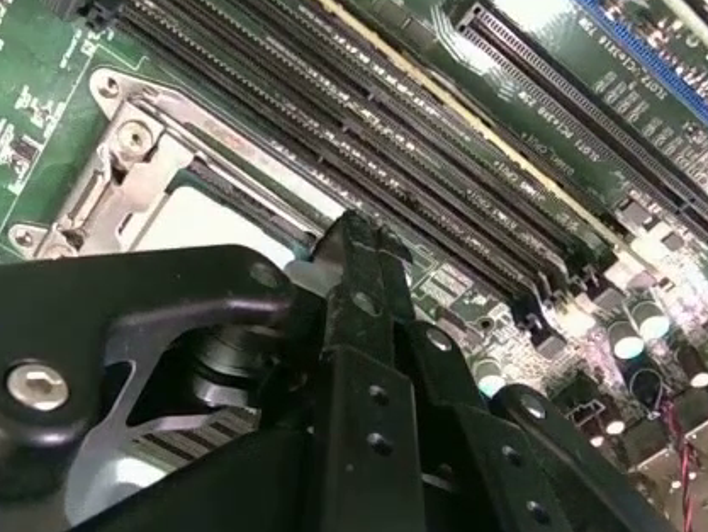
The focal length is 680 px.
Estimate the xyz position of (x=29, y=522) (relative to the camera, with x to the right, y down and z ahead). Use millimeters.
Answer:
(-33, 26, 65)

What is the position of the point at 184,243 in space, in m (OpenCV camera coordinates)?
(-0.047, -0.006, 0.185)

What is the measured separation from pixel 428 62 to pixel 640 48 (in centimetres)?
4.7

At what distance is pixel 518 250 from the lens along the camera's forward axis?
0.19 metres

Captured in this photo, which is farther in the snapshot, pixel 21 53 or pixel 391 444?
pixel 21 53

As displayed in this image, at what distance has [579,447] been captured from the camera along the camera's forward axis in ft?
0.36

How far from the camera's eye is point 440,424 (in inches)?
3.98

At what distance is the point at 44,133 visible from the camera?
17.6 cm

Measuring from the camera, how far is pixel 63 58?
0.542ft

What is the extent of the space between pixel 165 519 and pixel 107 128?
0.423 ft

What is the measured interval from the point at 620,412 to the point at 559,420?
0.375 feet

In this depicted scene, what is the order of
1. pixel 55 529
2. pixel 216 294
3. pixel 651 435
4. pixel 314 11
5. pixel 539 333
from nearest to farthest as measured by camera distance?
pixel 55 529 → pixel 216 294 → pixel 314 11 → pixel 539 333 → pixel 651 435

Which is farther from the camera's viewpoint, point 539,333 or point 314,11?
point 539,333

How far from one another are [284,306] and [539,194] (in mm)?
99

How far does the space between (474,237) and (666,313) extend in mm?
62

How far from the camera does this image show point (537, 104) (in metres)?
0.17

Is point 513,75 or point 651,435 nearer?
point 513,75

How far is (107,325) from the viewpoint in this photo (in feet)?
0.27

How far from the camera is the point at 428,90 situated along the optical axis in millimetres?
166

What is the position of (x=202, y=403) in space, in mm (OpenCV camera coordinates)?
(-24, 22, 104)

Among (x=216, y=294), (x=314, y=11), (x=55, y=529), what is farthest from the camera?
(x=314, y=11)

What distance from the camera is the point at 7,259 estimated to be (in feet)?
0.65

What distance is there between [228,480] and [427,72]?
12.0 centimetres
